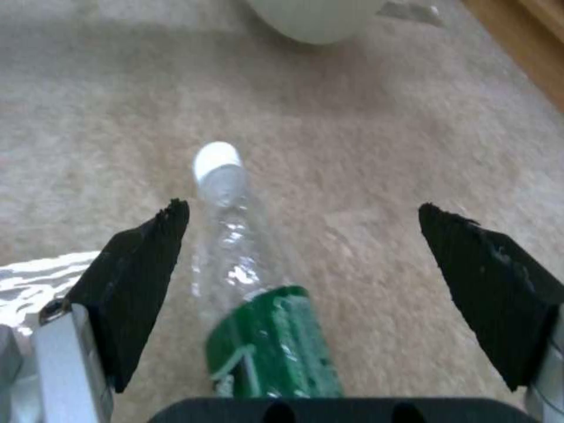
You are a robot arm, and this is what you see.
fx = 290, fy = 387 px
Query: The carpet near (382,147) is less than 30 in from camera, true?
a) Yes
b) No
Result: a) Yes
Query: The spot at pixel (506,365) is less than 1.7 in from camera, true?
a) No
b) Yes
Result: a) No
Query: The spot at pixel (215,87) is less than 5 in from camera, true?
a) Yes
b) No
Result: b) No
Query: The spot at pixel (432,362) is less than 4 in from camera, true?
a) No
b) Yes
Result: a) No
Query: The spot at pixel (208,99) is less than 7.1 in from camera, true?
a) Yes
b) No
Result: b) No
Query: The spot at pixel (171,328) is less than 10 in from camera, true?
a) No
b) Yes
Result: b) Yes
